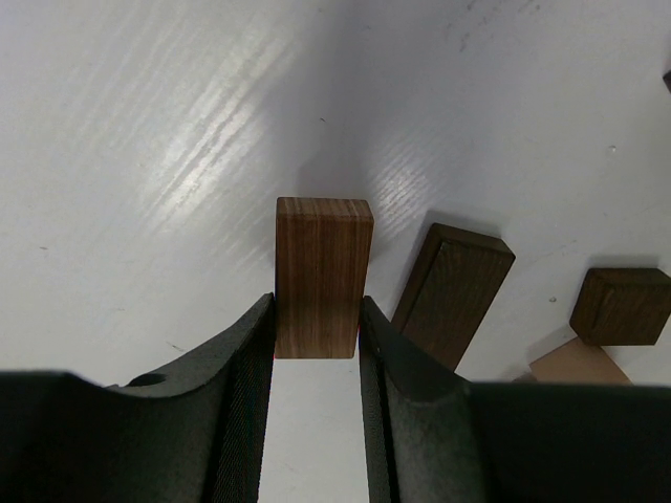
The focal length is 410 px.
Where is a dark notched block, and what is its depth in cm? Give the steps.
Location: (623, 306)
Endpoints: (620, 268), (620, 345)
Size in the image = 345 − 268 = 77 px
Physical size ≈ 3.2 cm
Depth = focal length × physical size ÷ size in the image = 410 × 3.2 ÷ 77 = 17.0 cm
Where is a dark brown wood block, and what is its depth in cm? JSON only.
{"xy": [325, 235], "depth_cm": 13.1}
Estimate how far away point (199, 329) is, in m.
0.176
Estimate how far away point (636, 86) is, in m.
0.131
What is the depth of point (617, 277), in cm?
15.7
